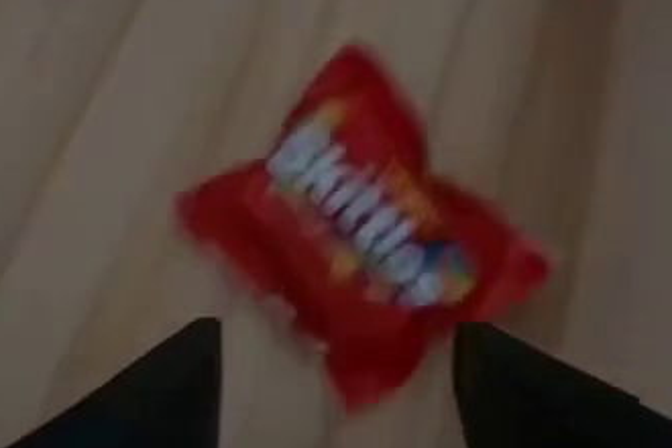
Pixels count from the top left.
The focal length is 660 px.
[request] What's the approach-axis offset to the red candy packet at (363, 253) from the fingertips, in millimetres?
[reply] around 55mm
